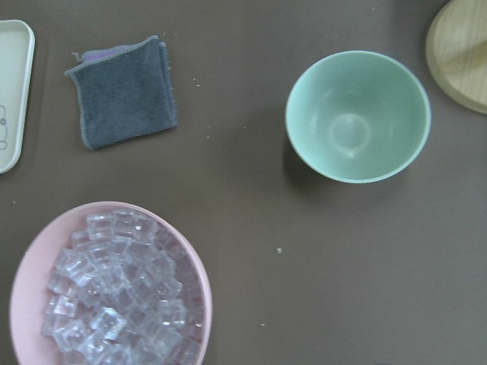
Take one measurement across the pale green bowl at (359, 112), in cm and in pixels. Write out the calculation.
Physical size ≈ 13.5 cm
Edge pixels: (285, 116), (430, 116)
Apparent size = 430 - 285 = 145 px
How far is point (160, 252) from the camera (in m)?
0.336
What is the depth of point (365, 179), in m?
0.332
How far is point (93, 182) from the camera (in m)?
0.448
